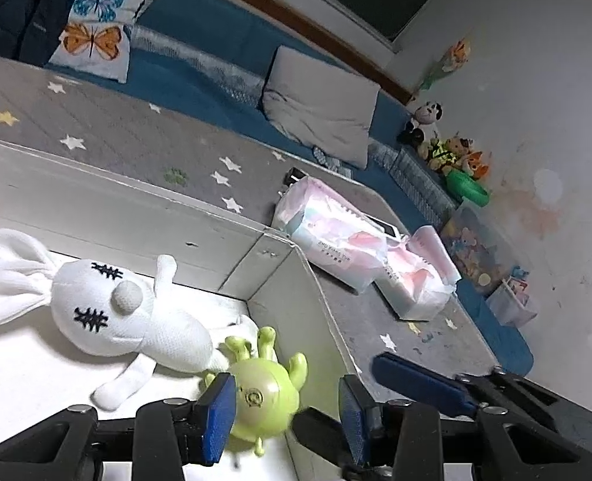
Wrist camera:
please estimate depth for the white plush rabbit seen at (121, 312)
20.0 centimetres.

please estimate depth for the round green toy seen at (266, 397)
21.7 centimetres.

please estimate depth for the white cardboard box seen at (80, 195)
23.3 centimetres.

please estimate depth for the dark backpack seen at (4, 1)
79.2 centimetres.

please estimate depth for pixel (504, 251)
178.8 centimetres.

